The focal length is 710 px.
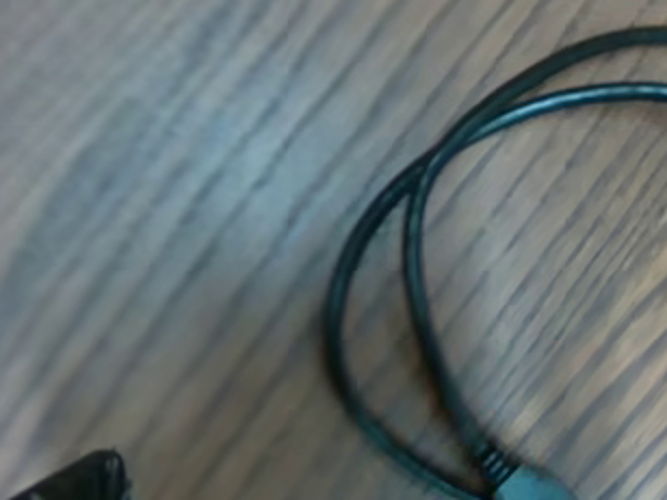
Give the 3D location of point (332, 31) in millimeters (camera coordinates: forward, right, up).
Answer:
(174, 0, 54)

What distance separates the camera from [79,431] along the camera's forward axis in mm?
169

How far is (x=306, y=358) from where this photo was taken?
0.17 metres

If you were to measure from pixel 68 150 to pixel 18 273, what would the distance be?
30 millimetres

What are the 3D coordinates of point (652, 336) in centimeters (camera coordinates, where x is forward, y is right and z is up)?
(17.2, 8.2, -2.2)

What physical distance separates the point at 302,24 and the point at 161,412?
98 millimetres

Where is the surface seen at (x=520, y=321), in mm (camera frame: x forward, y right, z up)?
(172, 47, -18)

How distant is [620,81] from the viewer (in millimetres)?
175

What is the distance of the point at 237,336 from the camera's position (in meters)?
0.17

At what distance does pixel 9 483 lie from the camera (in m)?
0.17

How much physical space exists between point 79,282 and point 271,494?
0.07 meters

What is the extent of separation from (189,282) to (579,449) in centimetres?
10.4

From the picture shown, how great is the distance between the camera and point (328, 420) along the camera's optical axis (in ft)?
0.56

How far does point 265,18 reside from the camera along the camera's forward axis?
174 mm

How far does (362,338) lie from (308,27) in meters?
0.08

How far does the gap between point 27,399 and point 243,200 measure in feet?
0.22

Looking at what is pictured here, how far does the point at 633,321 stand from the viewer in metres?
0.17

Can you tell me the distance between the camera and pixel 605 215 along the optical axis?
0.17m
